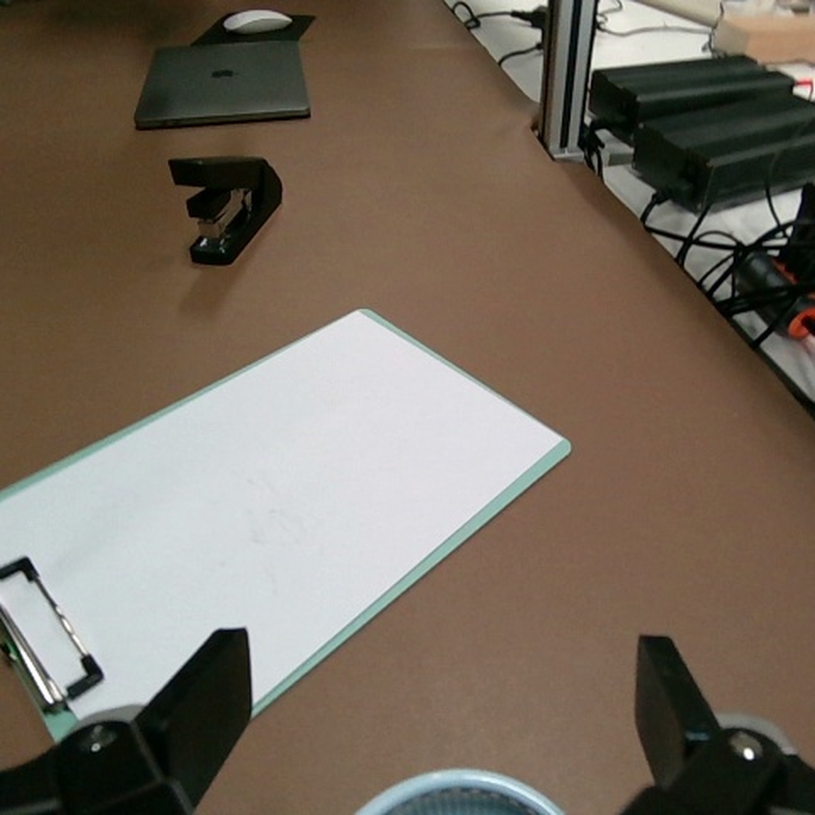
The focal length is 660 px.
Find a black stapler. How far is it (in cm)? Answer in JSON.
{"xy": [238, 199], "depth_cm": 61.1}
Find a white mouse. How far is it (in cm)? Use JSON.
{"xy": [260, 26], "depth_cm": 114.0}
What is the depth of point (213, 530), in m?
0.375
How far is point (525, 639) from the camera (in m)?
0.335
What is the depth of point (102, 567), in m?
0.355
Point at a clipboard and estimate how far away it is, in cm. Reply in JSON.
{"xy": [275, 505], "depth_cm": 39.0}
